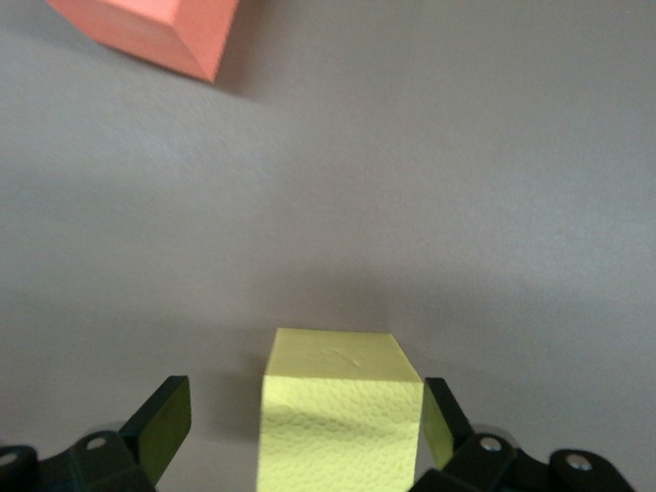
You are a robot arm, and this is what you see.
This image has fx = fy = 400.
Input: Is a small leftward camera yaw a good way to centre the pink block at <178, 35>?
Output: Yes
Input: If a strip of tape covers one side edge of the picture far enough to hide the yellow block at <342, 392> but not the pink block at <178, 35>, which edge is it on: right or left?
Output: Right
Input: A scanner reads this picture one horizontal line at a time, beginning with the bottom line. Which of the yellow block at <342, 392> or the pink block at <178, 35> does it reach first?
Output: The yellow block
